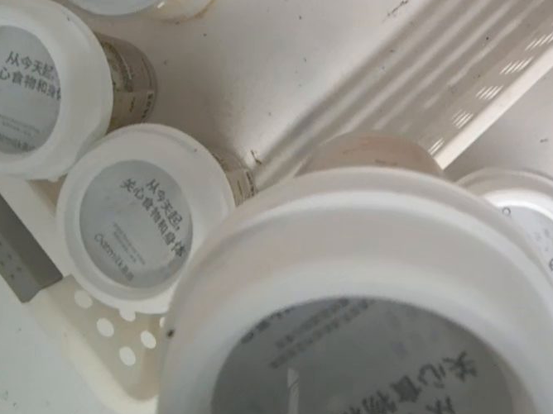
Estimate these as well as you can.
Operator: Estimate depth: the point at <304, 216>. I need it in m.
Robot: About 0.080 m
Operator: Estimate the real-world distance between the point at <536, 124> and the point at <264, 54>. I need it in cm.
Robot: About 14.2 cm
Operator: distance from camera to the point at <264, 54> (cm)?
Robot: About 28.7 cm
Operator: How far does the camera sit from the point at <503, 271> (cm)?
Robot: About 7.5 cm
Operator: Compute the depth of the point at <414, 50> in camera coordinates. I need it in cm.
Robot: About 26.5 cm
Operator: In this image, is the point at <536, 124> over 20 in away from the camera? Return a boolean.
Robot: False
